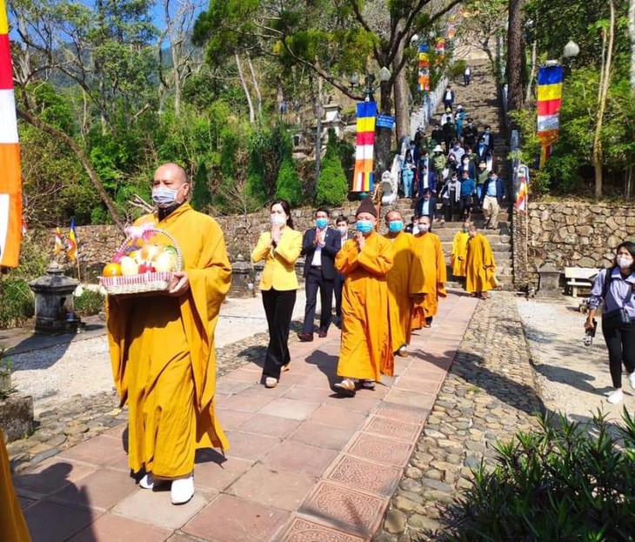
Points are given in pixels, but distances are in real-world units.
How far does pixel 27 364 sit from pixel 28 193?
9.62 metres

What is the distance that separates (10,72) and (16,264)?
1.24 meters

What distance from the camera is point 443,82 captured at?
2722 cm

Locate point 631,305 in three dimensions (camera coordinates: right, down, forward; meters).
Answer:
(3.10, 0.34, 4.81)

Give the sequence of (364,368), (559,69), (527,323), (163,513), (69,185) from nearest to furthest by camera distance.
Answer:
(163,513) → (364,368) → (527,323) → (559,69) → (69,185)

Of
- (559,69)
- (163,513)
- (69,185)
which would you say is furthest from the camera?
(69,185)

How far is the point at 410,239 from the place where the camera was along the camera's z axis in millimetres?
6301

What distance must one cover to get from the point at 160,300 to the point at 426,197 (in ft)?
41.3

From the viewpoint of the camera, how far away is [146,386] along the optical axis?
2.77 meters

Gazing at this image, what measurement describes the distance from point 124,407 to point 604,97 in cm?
1382

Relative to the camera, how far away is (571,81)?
1502 centimetres

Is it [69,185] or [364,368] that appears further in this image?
[69,185]

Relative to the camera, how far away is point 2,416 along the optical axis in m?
3.54

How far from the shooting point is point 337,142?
1914 cm

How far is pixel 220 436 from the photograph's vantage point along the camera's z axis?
309 centimetres

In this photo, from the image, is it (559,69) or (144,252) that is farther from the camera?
(559,69)

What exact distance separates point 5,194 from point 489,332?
7.19 metres

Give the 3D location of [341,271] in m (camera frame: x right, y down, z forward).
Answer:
(0.23, 0.00, 4.73)

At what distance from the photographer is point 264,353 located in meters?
6.47

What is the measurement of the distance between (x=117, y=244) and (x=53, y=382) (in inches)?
726

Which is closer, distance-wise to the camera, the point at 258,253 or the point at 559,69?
the point at 258,253

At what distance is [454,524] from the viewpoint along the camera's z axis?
249 centimetres

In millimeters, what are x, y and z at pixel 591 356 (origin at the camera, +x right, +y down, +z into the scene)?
(3948, 1226, 7012)
